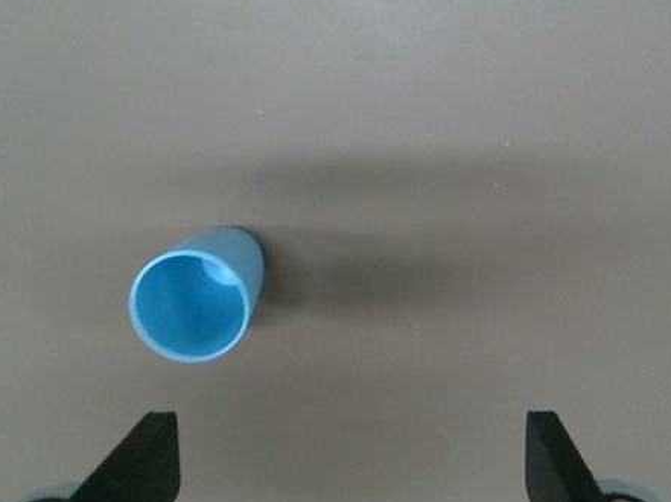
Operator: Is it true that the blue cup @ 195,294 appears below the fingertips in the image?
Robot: No.
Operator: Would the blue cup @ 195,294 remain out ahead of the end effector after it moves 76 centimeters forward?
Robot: no
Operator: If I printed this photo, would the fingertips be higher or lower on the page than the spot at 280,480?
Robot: The fingertips are higher in the photo.
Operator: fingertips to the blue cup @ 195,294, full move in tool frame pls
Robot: Move 0.148 meters left, 0.040 meters down and 0.309 meters forward.
